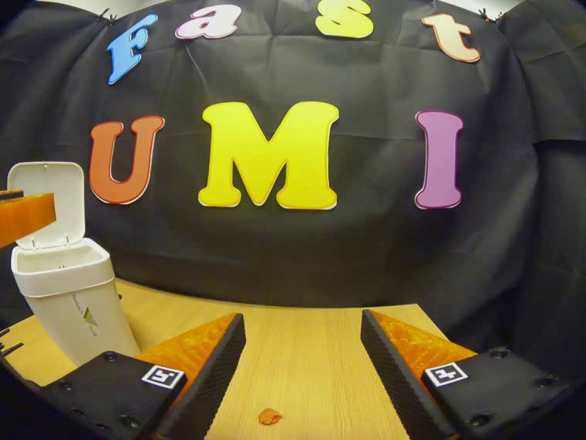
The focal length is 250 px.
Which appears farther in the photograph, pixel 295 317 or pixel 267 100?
pixel 295 317

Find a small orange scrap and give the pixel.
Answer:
(269,416)

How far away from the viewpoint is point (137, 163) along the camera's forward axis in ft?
1.96

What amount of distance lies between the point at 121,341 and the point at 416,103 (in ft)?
3.12

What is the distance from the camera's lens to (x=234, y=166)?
59.6 cm

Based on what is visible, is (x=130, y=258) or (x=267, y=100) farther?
(x=130, y=258)

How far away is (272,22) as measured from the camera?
53.0cm

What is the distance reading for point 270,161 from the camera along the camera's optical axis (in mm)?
587

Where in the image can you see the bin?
(66, 300)

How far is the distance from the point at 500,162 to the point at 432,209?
0.31m

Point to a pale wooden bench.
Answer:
[310, 353]

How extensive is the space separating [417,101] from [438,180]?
0.26 meters

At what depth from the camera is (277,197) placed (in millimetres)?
603

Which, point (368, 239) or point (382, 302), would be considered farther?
point (382, 302)

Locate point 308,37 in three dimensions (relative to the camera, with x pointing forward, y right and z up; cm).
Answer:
(53.8, 3.7, 60.1)

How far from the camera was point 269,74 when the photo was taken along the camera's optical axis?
0.56m

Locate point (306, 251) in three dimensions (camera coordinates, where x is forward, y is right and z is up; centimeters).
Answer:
(63.7, 3.4, -9.3)

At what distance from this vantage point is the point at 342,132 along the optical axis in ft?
1.86

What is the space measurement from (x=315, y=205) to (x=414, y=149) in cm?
30.9

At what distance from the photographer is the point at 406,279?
0.67m
